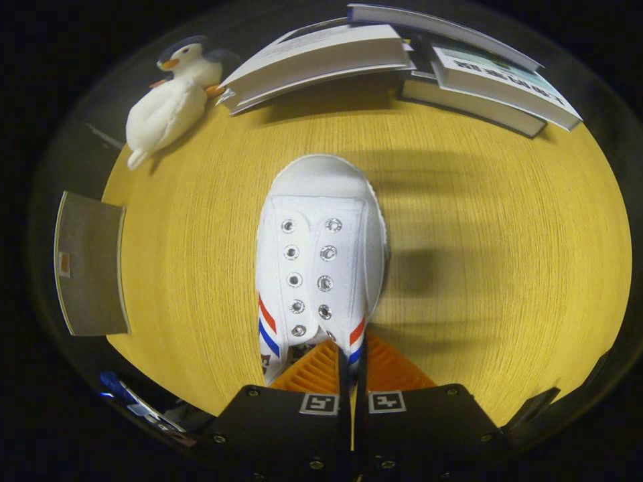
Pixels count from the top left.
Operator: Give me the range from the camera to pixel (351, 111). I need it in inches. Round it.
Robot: About 7 in from the camera.
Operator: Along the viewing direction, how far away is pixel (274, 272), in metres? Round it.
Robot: I'd say 0.13 m.
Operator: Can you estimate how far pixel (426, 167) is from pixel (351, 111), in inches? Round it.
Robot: Best guess: 4 in.
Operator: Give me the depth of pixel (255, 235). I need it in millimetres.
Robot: The camera is 191 mm from pixel (255, 235).
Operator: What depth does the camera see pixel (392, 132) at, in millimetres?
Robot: Pixel (392, 132) sits about 169 mm away.
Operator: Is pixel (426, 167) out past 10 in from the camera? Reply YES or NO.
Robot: NO
